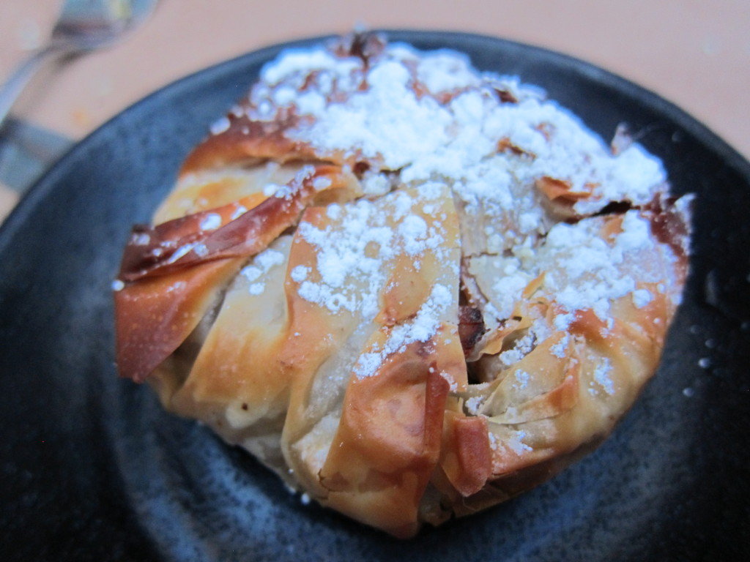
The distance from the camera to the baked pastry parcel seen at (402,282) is 6.0 inches.
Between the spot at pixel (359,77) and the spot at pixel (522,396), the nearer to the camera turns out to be the spot at pixel (522,396).
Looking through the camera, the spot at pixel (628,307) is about 6.1 inches away.
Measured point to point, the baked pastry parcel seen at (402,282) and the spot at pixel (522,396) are 1.1 inches apart.
